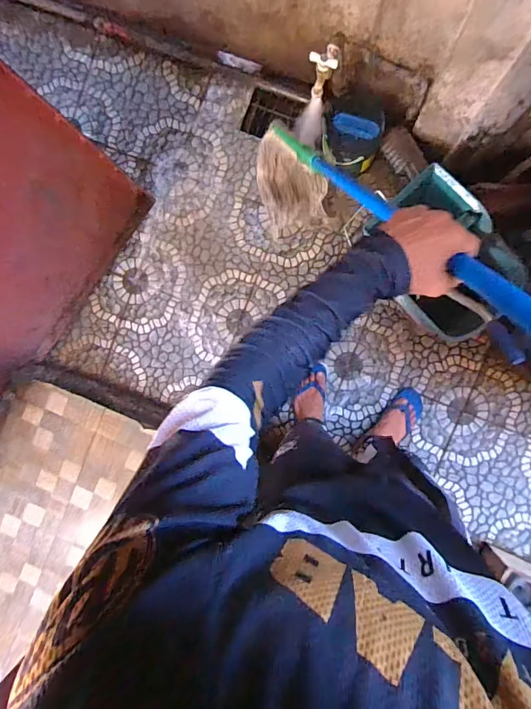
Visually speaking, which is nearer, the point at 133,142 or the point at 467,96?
the point at 467,96

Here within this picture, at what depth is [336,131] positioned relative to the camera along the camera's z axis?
1228 millimetres

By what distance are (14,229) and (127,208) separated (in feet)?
1.123

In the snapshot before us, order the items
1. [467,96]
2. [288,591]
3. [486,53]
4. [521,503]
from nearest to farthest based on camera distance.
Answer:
[288,591] < [486,53] < [467,96] < [521,503]

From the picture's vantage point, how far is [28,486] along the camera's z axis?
4.597 feet

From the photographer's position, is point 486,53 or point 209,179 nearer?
point 486,53

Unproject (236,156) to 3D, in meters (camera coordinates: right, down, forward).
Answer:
(-0.098, -0.659, 1.399)

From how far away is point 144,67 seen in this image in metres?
1.391

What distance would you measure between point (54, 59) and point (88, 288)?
0.770 metres

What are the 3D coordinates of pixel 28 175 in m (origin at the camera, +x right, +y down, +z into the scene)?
(-0.518, -0.392, 0.919)

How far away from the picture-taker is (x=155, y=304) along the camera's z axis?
1451mm

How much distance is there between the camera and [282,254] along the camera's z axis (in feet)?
4.641

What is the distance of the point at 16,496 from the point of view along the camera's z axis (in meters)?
1.404

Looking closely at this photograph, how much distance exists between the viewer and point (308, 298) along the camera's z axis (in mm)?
440

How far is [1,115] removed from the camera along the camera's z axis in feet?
2.582

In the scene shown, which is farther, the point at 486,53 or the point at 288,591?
the point at 486,53

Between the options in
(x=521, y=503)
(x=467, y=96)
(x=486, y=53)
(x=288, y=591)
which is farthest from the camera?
(x=521, y=503)

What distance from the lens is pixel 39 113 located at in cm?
85.1

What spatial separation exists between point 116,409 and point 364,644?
4.403 feet

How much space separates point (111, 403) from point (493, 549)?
133.2cm

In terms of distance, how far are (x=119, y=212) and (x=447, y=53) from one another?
0.951 meters

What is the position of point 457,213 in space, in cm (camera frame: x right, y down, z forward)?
(47.0, -34.5, 103.0)

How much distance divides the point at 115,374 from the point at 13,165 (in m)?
0.741
